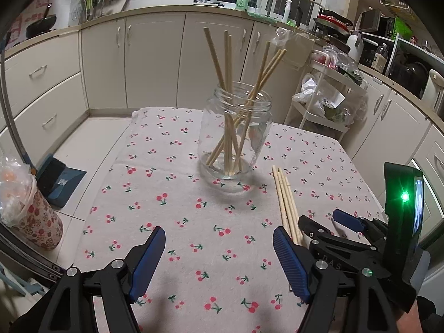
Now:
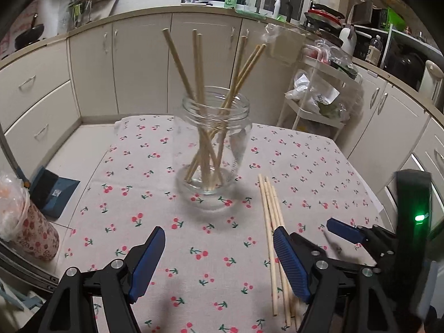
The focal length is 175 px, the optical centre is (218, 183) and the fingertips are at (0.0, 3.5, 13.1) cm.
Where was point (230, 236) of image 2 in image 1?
[249, 217]
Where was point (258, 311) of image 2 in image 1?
[276, 286]
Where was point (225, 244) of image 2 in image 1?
[245, 223]
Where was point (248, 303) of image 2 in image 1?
[267, 278]
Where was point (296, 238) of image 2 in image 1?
[306, 222]
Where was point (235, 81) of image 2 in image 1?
[259, 78]
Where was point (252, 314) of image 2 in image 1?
[271, 289]
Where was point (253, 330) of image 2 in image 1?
[272, 305]
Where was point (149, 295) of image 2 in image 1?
[173, 270]
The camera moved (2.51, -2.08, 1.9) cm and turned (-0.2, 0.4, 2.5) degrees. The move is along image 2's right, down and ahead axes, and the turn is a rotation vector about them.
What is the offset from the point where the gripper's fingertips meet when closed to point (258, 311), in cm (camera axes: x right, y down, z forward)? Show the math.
Match in image 1: (276, 286)
Lens distortion: too large to triangulate
Depth ≈ 13.3 cm
Right of the camera ≈ 3.9 cm
Down from the camera ≈ 12.5 cm
Offset = (right, down, depth) - fingertips = (3.9, 12.5, 13.3) - (0.0, 3.5, 13.1) = (3.9, 9.0, 0.2) cm
Would closing now pinch that exact spot? no
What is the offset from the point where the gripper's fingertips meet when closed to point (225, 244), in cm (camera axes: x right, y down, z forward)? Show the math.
Match in image 1: (245, 223)
Lens distortion: small
Without the rotation = (245, 223) rotated by (0.2, -0.4, -2.5) degrees = (245, 221)
Parallax in y = 221 - 244 = -23 px
Pixels from centre = 221 - 183 = 38 px
Depth = (focal length · move down - pixels from centre · move ahead) / parallax = (175 · (-2.08) - 38 · 1.9) / (-23) = (-364 - 72.2) / (-23) = -436.2 / (-23) = 19.0 cm
Right of the camera ≈ 0.8 cm
Down from the camera ≈ 6.9 cm
Offset = (right, down, depth) - fingertips = (0.8, 6.9, 19.0) - (0.0, 3.5, 13.1) = (0.8, 3.4, 5.9) cm
Would closing now pinch that exact spot? no
